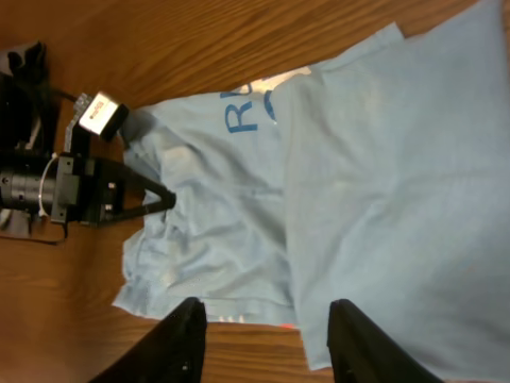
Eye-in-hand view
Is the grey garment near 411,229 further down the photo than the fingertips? No.
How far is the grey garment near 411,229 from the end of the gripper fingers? About 18.3 centimetres.
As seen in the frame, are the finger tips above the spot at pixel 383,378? Yes.
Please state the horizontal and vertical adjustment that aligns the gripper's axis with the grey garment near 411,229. Right: 10.3 centimetres, down: 5.6 centimetres.
